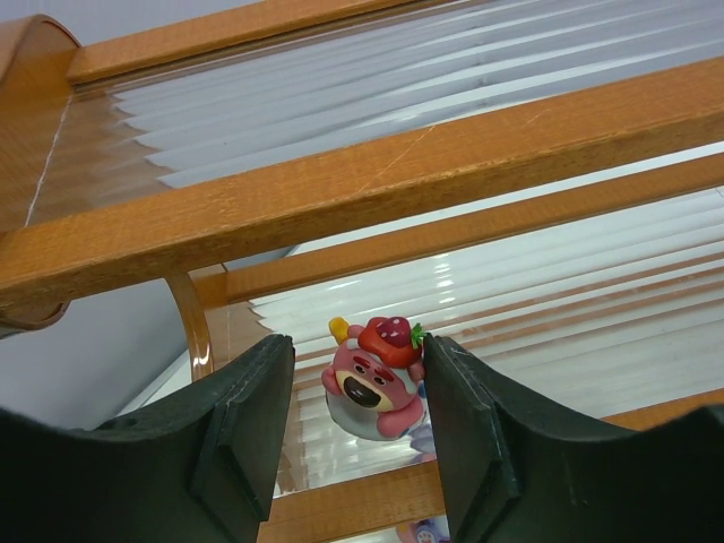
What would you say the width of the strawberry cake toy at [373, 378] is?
It's about 3.5cm across.
